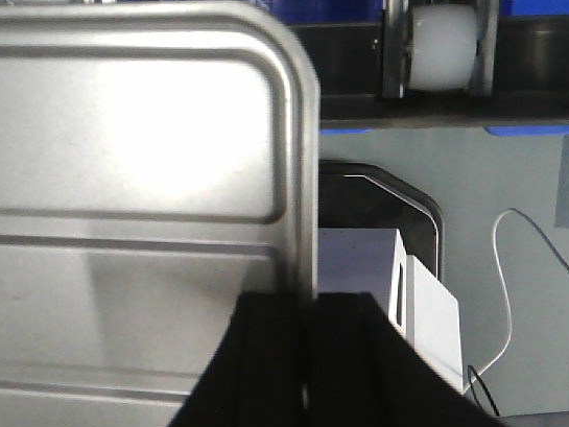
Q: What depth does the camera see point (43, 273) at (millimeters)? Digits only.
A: 135
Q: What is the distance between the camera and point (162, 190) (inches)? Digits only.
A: 4.7
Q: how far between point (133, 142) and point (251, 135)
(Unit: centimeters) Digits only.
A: 2.7
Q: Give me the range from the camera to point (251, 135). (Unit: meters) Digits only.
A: 0.116
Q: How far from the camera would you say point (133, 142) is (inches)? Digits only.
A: 4.6
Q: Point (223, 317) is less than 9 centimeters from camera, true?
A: no
